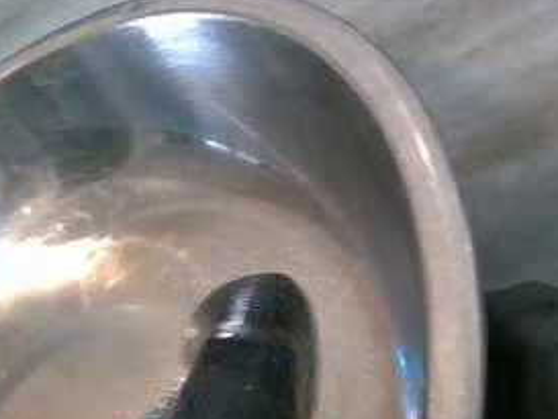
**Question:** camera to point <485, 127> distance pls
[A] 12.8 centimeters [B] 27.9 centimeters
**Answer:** A

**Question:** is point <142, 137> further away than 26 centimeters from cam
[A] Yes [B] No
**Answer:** B

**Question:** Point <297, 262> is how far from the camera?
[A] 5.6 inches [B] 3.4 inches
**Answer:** A

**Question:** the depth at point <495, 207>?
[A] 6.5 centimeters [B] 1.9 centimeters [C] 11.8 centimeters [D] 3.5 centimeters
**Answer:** C

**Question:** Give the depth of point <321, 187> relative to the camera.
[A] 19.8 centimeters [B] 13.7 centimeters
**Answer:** B

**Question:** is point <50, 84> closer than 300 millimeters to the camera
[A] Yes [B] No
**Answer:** A

